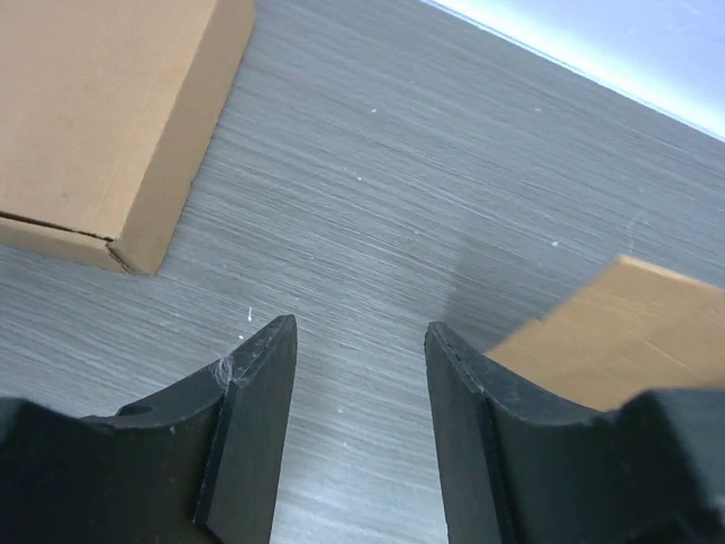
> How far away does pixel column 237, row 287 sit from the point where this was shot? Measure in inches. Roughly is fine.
13 in
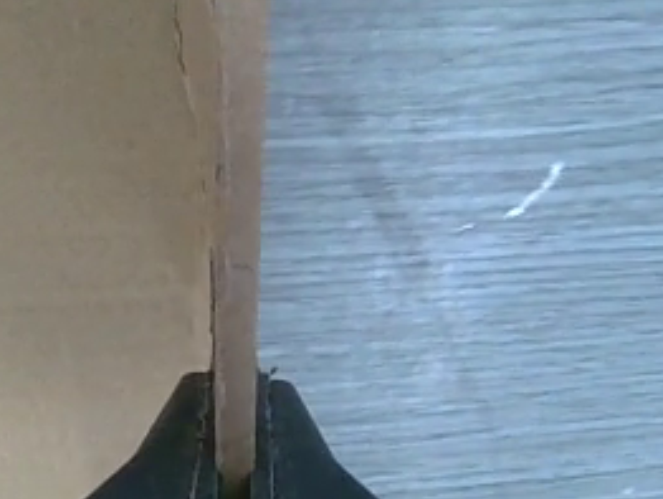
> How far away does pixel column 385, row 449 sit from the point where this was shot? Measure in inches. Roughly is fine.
7 in
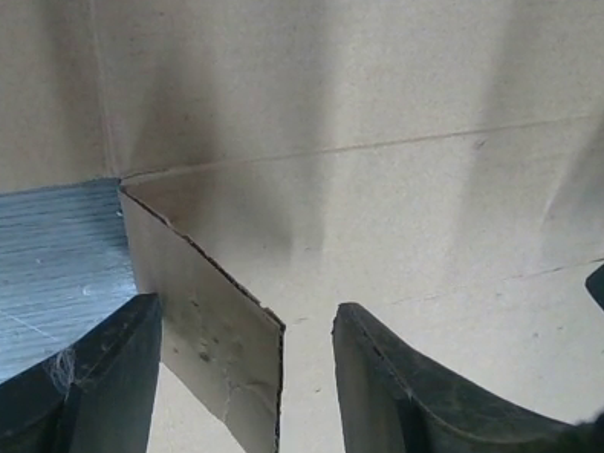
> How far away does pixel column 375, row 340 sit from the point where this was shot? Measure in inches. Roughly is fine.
4 in
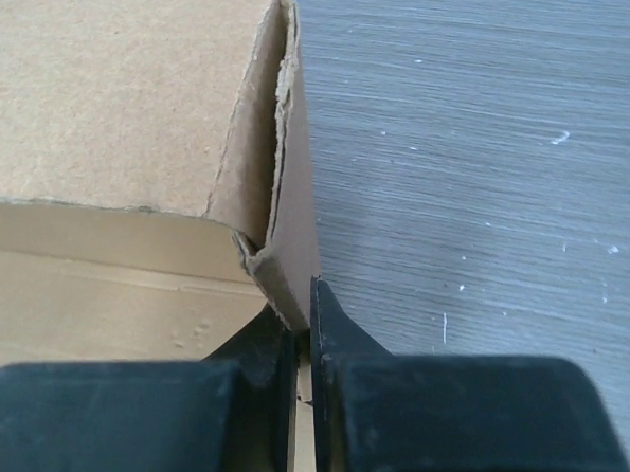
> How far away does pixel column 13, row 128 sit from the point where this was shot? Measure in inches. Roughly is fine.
3 in
